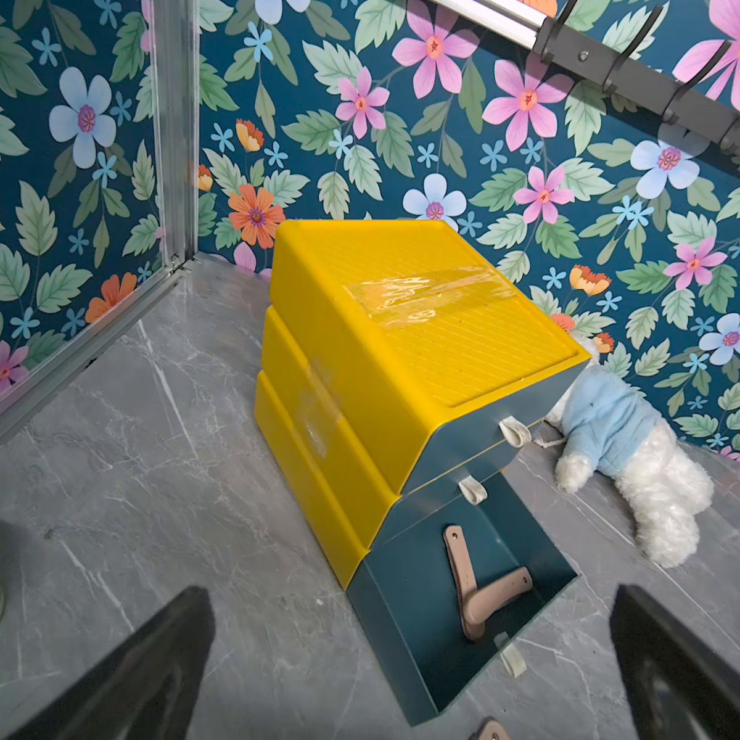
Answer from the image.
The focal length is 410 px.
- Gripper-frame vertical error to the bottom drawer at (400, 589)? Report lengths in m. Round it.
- It's 0.26 m down in the gripper's frame.
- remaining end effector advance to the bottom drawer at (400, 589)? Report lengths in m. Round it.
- Estimated 0.20 m.
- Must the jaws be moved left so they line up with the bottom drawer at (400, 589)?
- yes
